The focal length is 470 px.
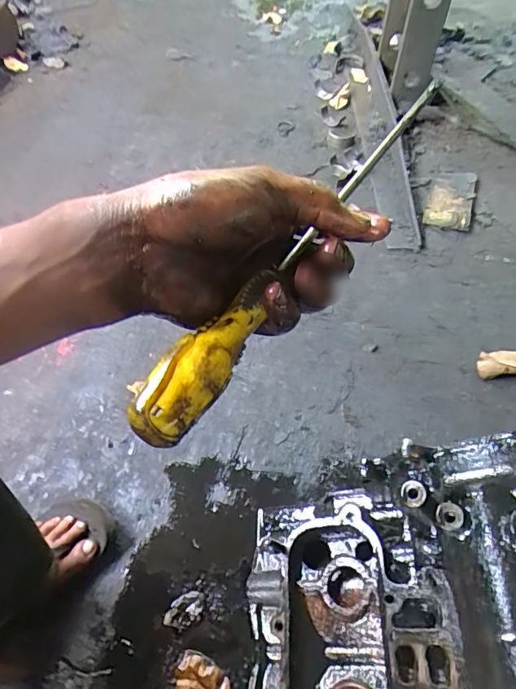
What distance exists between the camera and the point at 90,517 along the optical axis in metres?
0.679

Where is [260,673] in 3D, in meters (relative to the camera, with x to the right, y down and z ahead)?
(0.002, 0.305, 0.439)

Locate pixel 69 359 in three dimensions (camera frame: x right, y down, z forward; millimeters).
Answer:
(-352, 28, 886)

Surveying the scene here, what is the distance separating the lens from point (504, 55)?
1.271 meters

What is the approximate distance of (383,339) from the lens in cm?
88.7

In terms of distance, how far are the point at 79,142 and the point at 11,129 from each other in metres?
0.246

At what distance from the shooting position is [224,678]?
1.950ft

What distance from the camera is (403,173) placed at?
3.744 feet

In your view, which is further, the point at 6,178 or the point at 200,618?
the point at 6,178

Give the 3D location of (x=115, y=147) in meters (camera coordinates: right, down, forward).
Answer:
(-0.401, -0.554, 1.331)

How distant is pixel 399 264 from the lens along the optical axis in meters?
0.990

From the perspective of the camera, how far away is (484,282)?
0.951 metres

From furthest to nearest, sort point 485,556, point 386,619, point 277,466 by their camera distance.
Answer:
1. point 277,466
2. point 386,619
3. point 485,556

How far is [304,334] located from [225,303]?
67.2 centimetres

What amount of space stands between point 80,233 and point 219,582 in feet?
1.931

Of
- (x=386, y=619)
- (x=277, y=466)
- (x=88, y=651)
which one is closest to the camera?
(x=386, y=619)

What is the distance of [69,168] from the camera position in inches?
50.24

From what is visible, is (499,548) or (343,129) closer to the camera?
(499,548)

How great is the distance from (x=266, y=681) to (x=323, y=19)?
87.93 inches

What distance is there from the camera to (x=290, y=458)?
76.1 cm

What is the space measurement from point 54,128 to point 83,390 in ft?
3.145

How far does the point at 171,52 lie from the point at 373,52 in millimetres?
823

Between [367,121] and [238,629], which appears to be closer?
[238,629]
